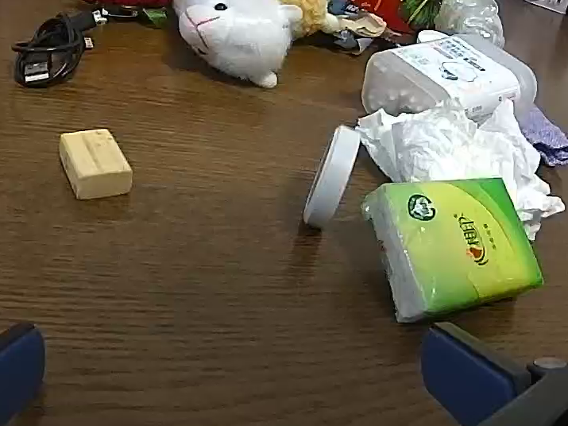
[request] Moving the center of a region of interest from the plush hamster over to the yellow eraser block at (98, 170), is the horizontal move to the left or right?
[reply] left
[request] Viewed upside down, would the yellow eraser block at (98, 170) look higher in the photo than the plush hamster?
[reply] yes
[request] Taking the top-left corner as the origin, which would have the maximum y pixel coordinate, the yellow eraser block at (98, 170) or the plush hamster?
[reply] the yellow eraser block
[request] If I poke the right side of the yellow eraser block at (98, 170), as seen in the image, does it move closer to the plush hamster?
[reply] no
